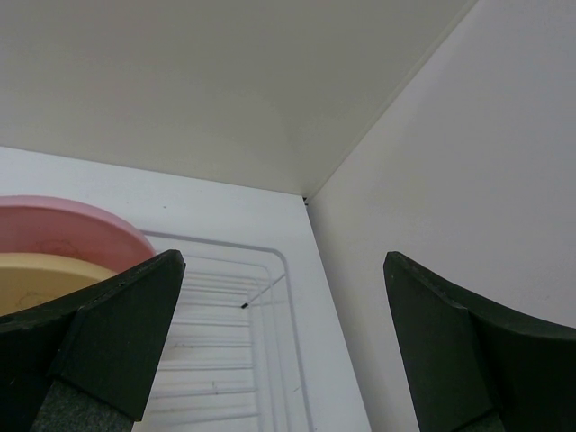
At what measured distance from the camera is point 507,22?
0.457m

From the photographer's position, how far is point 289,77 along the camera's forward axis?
51.9cm

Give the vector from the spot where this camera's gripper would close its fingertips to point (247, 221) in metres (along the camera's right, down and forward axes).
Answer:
(-0.083, -0.004, 0.492)

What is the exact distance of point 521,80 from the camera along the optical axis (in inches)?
17.01

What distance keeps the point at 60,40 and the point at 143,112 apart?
0.129m

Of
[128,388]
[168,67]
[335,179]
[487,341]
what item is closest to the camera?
[487,341]

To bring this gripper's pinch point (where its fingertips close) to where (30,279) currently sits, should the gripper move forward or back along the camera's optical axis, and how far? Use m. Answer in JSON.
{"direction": "forward", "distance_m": 0.114}

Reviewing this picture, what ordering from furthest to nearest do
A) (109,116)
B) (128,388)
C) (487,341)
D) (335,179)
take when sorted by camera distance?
(335,179) > (109,116) > (128,388) > (487,341)

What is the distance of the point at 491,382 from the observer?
6.4 centimetres

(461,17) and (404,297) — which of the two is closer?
(404,297)

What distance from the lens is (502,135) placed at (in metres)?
0.444

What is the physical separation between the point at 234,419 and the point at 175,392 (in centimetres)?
8.1

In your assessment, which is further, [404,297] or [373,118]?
[373,118]

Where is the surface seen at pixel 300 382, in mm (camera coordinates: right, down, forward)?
(6, 243, 507)

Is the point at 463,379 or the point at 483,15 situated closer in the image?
the point at 463,379

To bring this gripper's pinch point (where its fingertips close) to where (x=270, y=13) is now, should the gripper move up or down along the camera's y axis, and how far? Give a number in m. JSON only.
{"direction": "up", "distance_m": 0.268}

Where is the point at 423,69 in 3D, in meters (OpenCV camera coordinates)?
(0.203, -0.229, 0.560)

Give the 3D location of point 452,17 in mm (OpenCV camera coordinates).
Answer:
(225, -282, 503)

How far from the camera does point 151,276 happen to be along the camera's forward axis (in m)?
0.122

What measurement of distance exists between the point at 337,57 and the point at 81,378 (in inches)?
20.28

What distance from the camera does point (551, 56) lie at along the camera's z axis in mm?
407

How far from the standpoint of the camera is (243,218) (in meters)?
0.640

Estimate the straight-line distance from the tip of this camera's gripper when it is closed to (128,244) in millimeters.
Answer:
245

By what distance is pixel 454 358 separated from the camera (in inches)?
3.17

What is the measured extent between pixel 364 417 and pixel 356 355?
9.6 centimetres

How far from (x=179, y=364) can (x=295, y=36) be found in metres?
0.453

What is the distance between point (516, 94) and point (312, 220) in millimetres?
437
